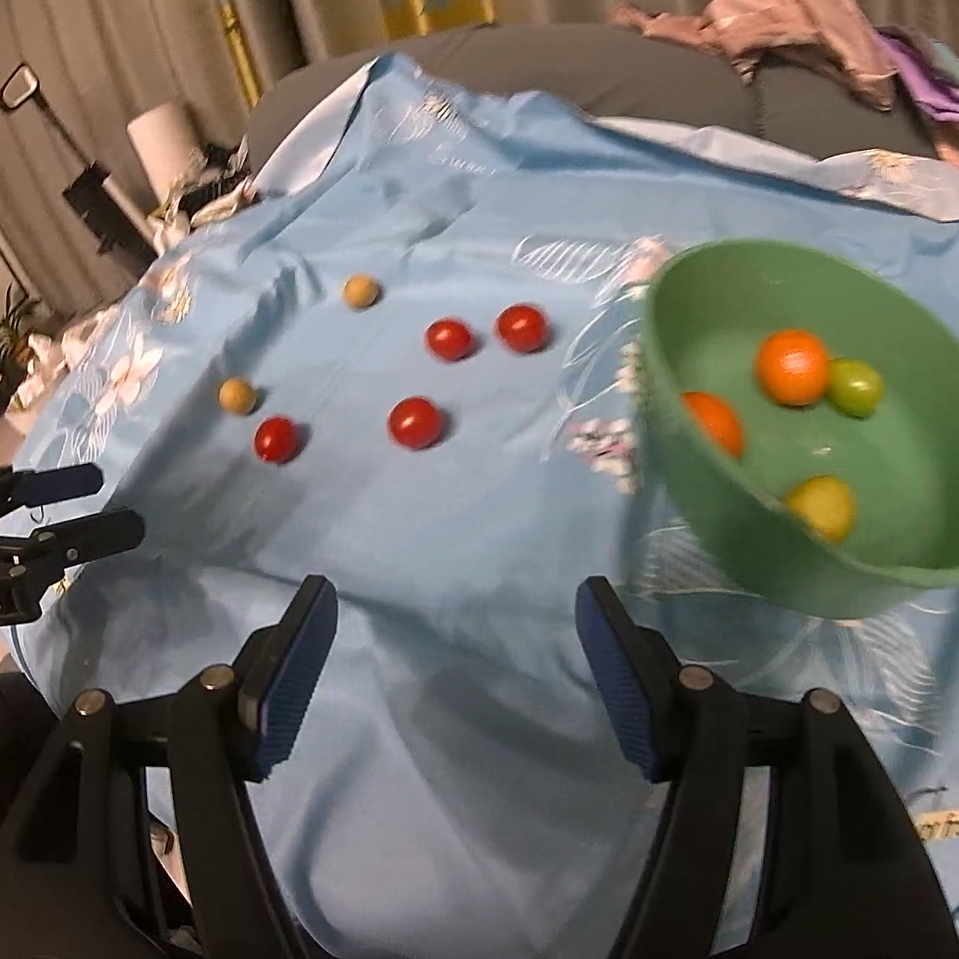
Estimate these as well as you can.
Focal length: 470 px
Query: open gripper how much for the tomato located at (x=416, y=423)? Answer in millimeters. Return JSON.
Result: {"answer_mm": 29}
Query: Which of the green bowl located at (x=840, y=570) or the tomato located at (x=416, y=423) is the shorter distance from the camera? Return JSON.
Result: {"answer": "green bowl"}
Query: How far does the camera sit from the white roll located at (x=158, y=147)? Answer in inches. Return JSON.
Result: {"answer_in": 31.5}
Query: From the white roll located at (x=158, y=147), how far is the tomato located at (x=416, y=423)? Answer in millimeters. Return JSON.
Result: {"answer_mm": 1246}
